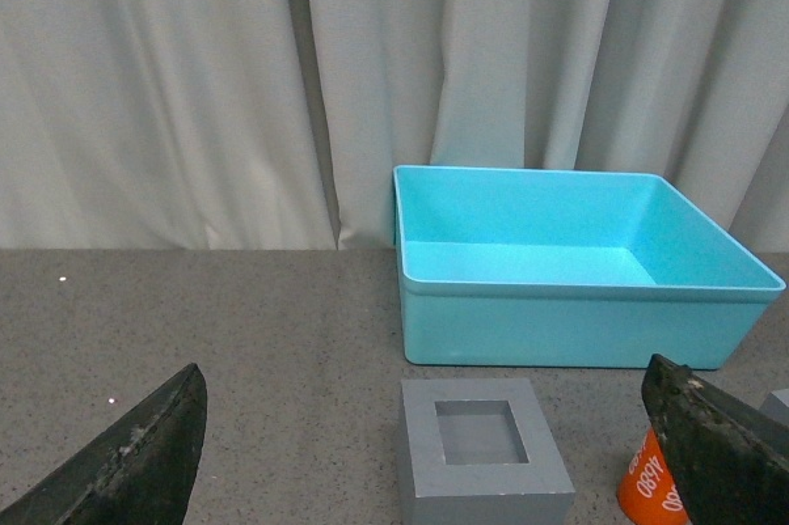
1. Current distance from fingertips to the orange cylinder at column 648, row 495?
32.2 centimeters.
